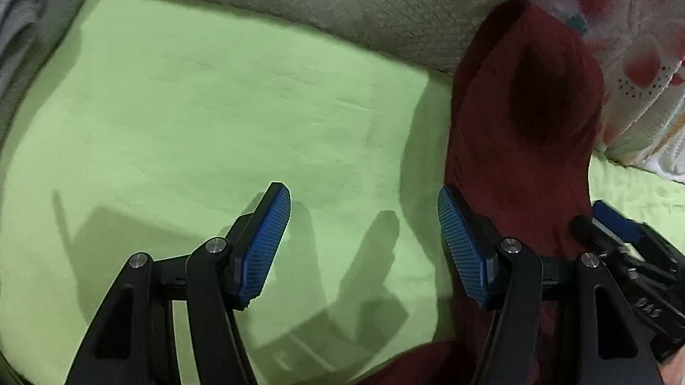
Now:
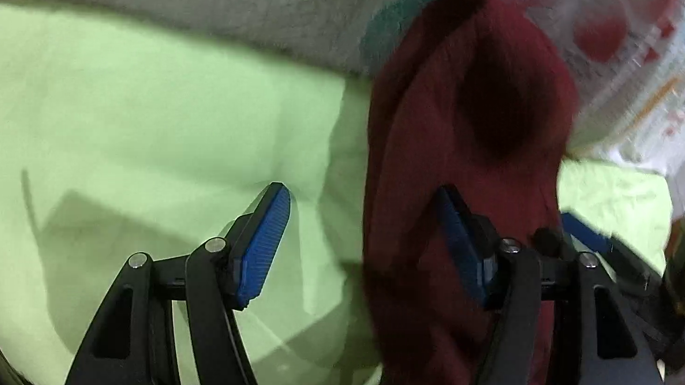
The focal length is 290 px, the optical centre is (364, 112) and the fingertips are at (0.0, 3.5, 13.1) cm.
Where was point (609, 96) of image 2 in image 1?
[645, 110]
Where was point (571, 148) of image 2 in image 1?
[618, 155]
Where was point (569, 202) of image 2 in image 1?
[618, 199]
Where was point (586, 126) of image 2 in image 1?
[631, 136]
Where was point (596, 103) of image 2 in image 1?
[638, 117]
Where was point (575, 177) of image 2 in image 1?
[623, 180]
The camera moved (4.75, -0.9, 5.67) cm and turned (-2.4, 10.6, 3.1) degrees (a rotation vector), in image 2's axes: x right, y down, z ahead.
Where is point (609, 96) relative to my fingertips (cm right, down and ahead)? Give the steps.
Match in image 1: (645, 110)
Lens distortion: too large to triangulate
Depth: about 13.9 cm
Right of the camera: about 16.0 cm
Down from the camera: about -1.0 cm
Offset = (right, down, depth) - fingertips = (16.0, -1.0, 13.9) - (0.0, 3.5, 13.1) = (16.0, -4.5, 0.8) cm
Between the fingers? no
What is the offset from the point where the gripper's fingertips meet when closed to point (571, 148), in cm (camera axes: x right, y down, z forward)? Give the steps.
Match in image 1: (618, 155)
Lens distortion: too large to triangulate
Depth: about 20.1 cm
Right of the camera: about 17.7 cm
Down from the camera: about 3.1 cm
Offset = (right, down, depth) - fingertips = (17.7, 3.1, 20.1) - (0.0, 3.5, 13.1) = (17.7, -0.4, 7.0) cm
Between the fingers? no
